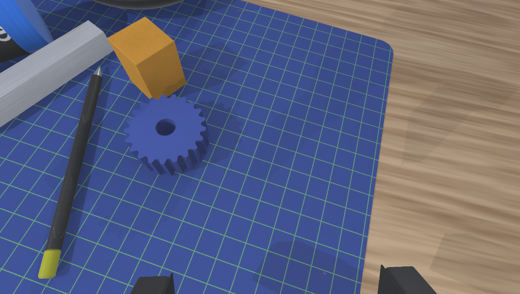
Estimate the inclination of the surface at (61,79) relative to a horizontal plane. 90 deg
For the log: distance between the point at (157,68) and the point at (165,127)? 3.7 centimetres
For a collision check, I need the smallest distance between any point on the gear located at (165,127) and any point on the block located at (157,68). 0.9 centimetres
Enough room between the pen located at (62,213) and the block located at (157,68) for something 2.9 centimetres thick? Nope
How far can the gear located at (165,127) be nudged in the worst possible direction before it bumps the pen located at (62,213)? 2.9 centimetres
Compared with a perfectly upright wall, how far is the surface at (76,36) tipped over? 90 deg
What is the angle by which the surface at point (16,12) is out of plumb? 32 deg
